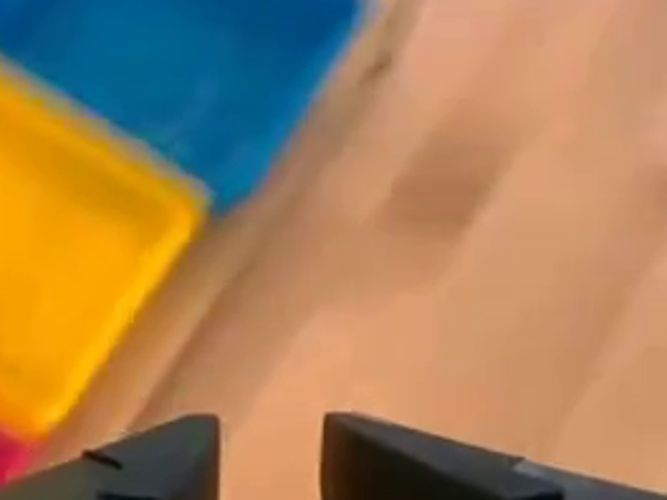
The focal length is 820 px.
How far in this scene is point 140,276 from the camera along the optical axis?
32.3cm

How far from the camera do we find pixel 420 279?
460mm

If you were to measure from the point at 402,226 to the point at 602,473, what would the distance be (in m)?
0.166

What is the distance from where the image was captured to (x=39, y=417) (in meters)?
0.298

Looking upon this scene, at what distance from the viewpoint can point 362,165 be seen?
474 mm

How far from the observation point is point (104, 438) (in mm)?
373

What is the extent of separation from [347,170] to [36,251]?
0.181 meters

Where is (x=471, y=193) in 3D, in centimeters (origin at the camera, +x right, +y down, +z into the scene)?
(7.4, -3.1, 47.8)

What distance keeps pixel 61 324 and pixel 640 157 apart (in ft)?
1.096

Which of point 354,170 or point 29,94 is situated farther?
point 354,170

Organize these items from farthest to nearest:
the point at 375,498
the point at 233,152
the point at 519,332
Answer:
the point at 519,332 > the point at 233,152 > the point at 375,498

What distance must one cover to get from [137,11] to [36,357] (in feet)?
0.619

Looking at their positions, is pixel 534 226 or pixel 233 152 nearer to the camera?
pixel 233 152

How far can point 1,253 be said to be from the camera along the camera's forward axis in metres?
0.373

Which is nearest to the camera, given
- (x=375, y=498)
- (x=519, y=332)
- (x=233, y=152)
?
(x=375, y=498)

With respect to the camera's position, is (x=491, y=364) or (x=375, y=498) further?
(x=491, y=364)

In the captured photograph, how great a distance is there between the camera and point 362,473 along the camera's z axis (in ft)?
0.302

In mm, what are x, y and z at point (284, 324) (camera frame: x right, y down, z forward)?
(-28, 40, 441)

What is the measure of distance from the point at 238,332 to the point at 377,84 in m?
0.166

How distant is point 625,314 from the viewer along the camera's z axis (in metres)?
0.469

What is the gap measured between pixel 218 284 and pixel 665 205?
257mm

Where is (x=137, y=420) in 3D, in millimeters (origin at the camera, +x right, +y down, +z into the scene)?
(-102, 89, 412)

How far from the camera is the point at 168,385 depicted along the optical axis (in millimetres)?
422
